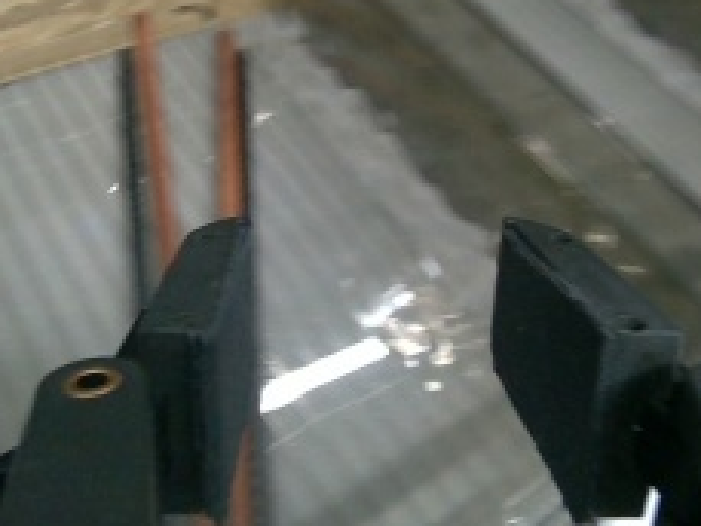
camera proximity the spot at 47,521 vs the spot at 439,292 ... the spot at 47,521
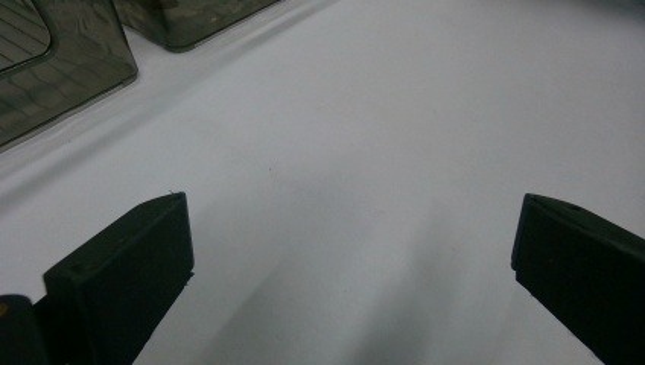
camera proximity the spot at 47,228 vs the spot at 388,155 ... the spot at 47,228
